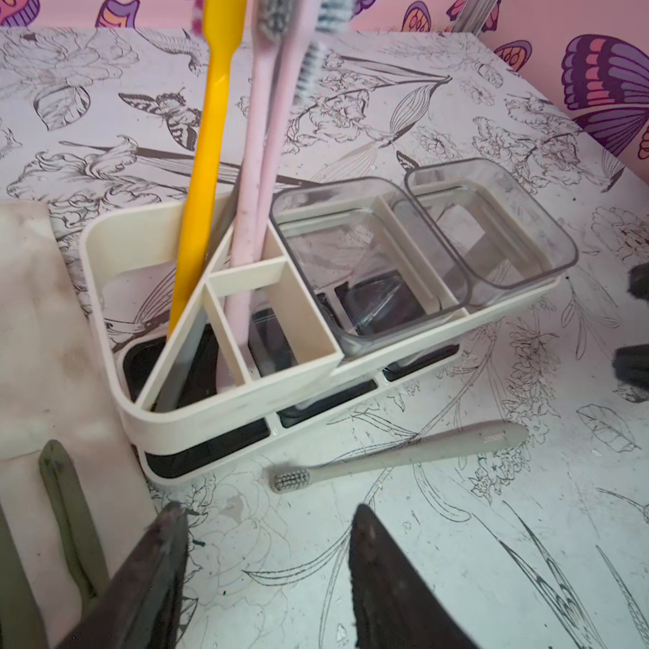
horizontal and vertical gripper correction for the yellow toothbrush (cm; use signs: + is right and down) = [-3, -5]
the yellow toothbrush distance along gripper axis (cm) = 8
